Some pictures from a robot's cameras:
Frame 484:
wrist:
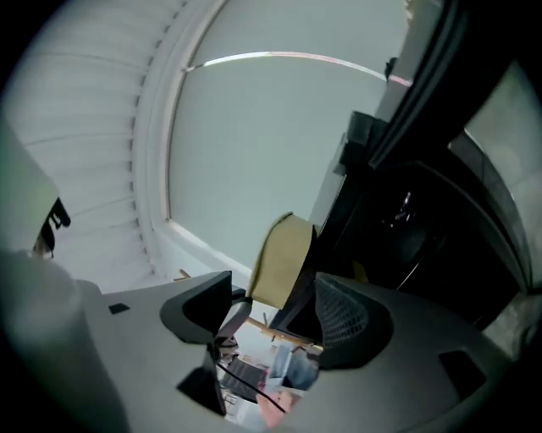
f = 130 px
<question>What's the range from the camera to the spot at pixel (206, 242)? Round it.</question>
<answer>123 centimetres</answer>
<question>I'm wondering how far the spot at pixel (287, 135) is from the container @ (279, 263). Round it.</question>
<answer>78 centimetres</answer>
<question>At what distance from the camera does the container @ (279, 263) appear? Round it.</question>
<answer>13 centimetres</answer>
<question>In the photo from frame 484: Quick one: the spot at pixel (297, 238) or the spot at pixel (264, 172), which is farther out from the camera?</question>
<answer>the spot at pixel (264, 172)</answer>
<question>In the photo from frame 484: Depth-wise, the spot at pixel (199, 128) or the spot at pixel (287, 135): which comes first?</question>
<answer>the spot at pixel (287, 135)</answer>
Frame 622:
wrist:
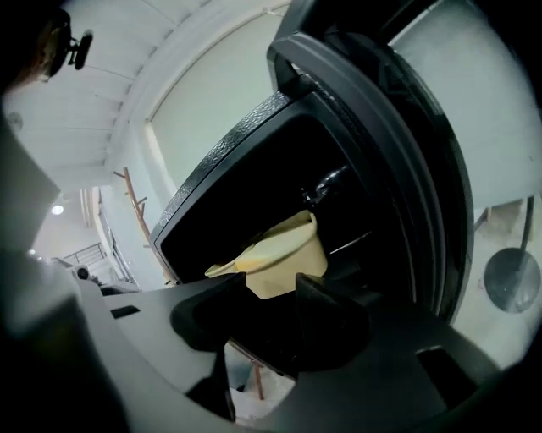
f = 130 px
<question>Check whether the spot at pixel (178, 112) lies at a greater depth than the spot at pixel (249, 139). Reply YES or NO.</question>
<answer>YES</answer>
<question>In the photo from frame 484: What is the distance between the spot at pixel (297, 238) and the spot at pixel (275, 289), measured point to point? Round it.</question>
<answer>7 centimetres</answer>
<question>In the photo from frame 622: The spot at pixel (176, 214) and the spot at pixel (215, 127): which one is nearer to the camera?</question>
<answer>the spot at pixel (176, 214)</answer>
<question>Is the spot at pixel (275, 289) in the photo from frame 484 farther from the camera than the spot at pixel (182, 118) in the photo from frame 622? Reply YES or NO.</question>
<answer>NO</answer>
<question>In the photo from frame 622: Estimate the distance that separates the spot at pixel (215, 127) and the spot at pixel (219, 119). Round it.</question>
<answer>6 centimetres</answer>
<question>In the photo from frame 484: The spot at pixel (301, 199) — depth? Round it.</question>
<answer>79 centimetres</answer>
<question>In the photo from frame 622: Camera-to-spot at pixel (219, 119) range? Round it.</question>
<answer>75 centimetres</answer>
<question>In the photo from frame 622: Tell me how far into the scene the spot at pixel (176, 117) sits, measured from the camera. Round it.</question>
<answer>83 centimetres</answer>
